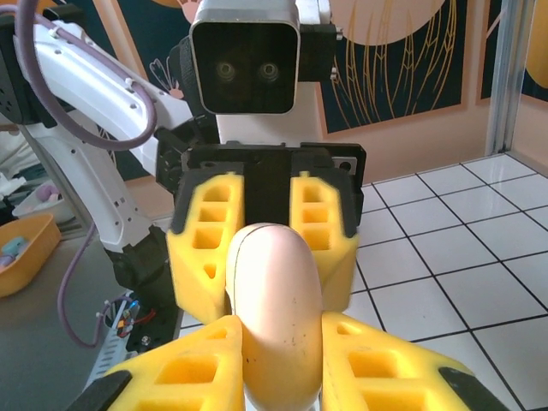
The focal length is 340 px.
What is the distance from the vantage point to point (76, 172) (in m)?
0.427

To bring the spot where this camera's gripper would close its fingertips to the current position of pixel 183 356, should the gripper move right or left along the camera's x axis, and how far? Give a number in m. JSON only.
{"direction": "left", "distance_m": 0.021}

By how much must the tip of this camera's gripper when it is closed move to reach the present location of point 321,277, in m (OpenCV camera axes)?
(0.014, -0.011, 0.021)

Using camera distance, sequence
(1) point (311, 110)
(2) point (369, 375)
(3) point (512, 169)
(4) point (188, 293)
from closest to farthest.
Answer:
(2) point (369, 375) < (4) point (188, 293) < (1) point (311, 110) < (3) point (512, 169)

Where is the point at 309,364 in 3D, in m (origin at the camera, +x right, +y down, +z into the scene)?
(0.009, 0.038, 0.082)

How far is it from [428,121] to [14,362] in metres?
0.932

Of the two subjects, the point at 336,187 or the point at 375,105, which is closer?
the point at 336,187

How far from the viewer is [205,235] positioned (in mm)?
127

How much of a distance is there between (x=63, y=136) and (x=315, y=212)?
382 mm

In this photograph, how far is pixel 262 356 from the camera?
8.2 centimetres

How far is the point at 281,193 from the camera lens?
17.1 cm

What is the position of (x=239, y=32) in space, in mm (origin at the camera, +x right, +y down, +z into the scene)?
(-13, -65, 124)

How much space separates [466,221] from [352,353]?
61.3 cm

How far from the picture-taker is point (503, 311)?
1.418ft

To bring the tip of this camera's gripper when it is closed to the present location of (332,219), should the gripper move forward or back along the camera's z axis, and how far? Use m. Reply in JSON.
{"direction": "forward", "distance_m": 0.039}

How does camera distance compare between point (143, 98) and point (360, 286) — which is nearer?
point (143, 98)

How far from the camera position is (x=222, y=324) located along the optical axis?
84mm

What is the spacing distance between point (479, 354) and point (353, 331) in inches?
16.17

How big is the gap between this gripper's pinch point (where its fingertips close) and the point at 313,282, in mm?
18

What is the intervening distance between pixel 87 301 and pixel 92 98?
470mm

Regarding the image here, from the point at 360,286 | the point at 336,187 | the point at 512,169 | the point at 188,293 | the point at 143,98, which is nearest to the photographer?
the point at 188,293

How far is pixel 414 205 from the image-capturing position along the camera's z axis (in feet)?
2.181

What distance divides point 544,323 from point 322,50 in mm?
457

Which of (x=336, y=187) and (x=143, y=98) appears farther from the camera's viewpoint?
(x=143, y=98)

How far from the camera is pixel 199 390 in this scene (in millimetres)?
58

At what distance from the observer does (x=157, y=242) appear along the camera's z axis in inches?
20.45

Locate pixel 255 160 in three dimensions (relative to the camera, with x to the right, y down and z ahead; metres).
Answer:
(-0.009, -0.024, 0.167)
